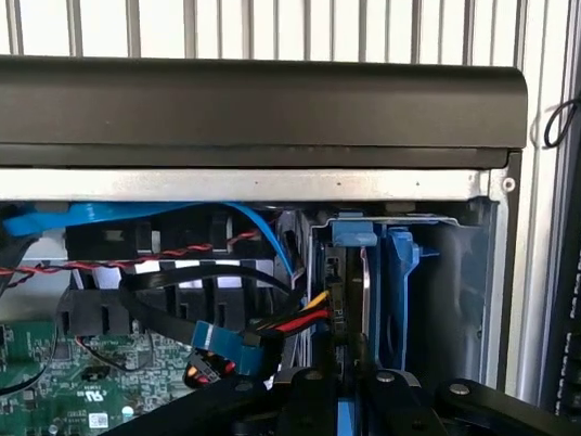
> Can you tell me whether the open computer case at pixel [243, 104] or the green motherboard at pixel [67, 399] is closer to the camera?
the open computer case
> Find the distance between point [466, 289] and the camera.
19.2 cm
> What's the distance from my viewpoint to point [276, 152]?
14.8 cm
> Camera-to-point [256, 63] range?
15.0 cm
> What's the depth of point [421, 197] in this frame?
15.1 cm
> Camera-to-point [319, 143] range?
14.7 cm
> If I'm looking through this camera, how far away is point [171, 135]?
14.5 cm
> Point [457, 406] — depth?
9.6 cm
